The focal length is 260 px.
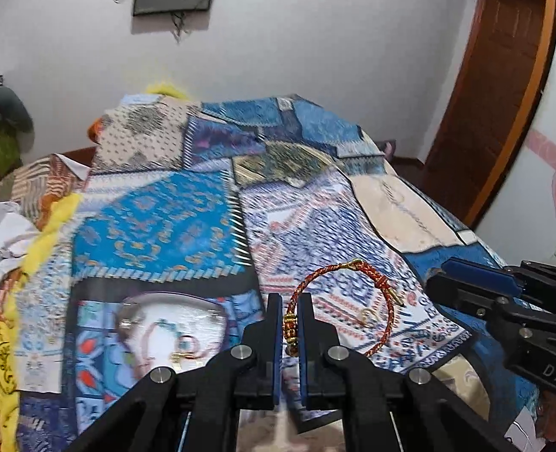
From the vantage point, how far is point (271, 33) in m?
1.164

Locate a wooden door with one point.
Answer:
(500, 102)

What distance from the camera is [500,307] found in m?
0.086

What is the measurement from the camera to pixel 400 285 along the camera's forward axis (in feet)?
0.786

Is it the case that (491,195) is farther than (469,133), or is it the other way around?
(469,133)

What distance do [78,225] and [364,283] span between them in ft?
1.475

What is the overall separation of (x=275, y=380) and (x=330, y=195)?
0.292 m

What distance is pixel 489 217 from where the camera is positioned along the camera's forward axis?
1016 millimetres

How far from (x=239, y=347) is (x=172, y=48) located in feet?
4.894

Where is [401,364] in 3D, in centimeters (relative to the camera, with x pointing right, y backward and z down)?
(9.6, -16.8, 10.8)

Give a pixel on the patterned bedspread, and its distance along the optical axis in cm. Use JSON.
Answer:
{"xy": [172, 226], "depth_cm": 31.0}

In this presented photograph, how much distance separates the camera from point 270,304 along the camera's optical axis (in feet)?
0.359

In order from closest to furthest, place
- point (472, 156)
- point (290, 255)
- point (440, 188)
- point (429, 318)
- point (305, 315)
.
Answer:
1. point (305, 315)
2. point (429, 318)
3. point (290, 255)
4. point (472, 156)
5. point (440, 188)

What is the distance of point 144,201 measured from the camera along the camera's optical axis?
1.086 ft

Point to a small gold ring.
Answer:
(370, 315)

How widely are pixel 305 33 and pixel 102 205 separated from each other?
1407 millimetres

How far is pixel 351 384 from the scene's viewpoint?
0.062 meters

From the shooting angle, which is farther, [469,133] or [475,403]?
[469,133]

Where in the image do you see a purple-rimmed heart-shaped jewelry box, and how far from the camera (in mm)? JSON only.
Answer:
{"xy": [163, 332], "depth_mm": 193}

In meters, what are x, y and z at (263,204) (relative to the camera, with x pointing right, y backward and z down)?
(-0.020, -0.364, -0.030)

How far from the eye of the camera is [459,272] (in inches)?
5.39
